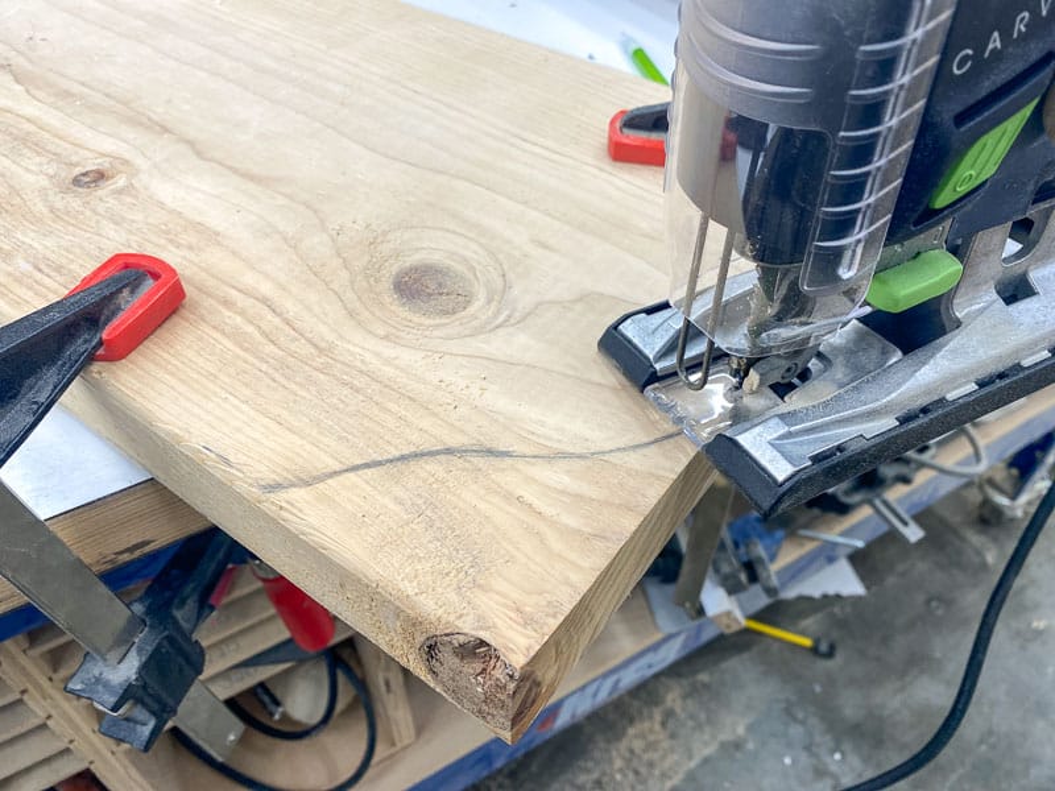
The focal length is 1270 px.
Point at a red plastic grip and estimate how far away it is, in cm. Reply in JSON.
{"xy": [140, 307], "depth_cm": 42.5}
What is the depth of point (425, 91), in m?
0.540
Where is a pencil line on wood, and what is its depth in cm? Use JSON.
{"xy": [462, 455], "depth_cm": 39.6}
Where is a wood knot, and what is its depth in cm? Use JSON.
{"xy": [427, 284], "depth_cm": 45.4}
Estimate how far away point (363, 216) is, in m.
0.478
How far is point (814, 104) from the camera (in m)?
0.331
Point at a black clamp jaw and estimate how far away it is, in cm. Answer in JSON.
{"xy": [158, 645], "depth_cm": 44.5}
